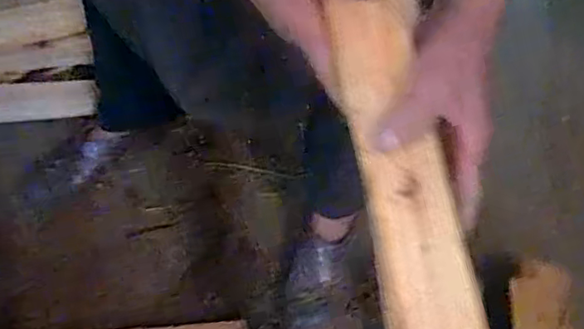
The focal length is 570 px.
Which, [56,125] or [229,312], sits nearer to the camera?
[229,312]

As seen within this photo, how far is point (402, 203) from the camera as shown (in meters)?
0.367

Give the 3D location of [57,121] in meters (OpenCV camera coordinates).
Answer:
(-0.353, -0.065, 0.946)

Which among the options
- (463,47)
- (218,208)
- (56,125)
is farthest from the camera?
(56,125)

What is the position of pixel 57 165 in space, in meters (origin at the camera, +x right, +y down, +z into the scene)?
(-0.339, 0.003, 0.906)

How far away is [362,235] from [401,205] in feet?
1.326

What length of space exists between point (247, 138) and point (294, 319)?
0.280 meters

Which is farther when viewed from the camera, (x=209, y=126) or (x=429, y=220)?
(x=209, y=126)

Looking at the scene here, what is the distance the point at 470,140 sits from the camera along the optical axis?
0.349 metres

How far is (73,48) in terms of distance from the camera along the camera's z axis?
1012mm

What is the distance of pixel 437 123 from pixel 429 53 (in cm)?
4.5

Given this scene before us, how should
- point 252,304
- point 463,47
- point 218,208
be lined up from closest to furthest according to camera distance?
1. point 463,47
2. point 252,304
3. point 218,208

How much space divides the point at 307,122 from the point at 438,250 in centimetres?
47.2

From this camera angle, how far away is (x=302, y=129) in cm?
81.5

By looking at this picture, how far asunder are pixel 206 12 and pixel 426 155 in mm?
595

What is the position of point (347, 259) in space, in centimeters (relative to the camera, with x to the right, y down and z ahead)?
(7.7, 12.8, 75.8)

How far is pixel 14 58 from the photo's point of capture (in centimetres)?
100.1

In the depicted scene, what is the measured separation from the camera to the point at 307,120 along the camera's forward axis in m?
0.809

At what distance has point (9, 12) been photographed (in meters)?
1.020

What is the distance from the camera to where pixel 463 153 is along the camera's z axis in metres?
0.351

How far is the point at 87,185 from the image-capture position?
88.9 cm

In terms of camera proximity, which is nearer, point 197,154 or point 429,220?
point 429,220

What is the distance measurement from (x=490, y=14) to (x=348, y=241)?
46.6 centimetres
